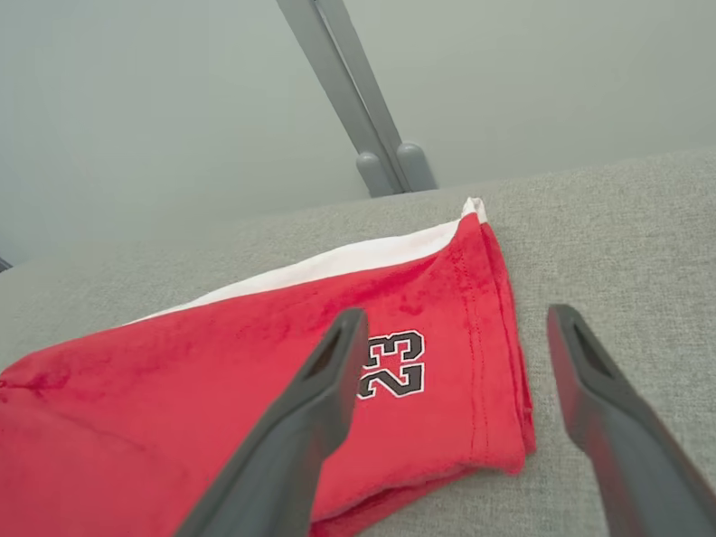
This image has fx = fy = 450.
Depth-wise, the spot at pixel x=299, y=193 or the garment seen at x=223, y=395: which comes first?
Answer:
garment seen at x=223, y=395
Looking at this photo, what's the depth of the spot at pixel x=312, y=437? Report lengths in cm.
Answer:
7.8
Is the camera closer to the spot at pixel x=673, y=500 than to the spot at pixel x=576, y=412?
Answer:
yes
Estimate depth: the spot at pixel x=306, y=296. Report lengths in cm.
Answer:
25.5
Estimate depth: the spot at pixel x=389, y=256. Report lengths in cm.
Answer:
25.8
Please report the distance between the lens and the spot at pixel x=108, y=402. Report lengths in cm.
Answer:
26.2
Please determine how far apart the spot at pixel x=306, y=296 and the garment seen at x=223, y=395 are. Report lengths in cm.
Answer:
6.5
